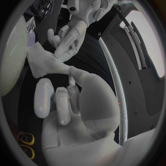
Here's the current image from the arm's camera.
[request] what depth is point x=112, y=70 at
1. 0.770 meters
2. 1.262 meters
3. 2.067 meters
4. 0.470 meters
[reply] 2.
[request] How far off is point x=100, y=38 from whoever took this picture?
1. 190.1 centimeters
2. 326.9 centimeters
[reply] 1.
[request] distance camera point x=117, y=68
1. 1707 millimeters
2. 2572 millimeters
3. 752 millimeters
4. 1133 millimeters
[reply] 4.
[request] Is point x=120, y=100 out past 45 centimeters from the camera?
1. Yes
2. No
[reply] 1.
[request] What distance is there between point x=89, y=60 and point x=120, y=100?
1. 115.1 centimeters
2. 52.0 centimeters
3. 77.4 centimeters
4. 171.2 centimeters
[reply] 1.
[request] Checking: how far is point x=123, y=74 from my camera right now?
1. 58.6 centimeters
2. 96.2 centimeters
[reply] 2.
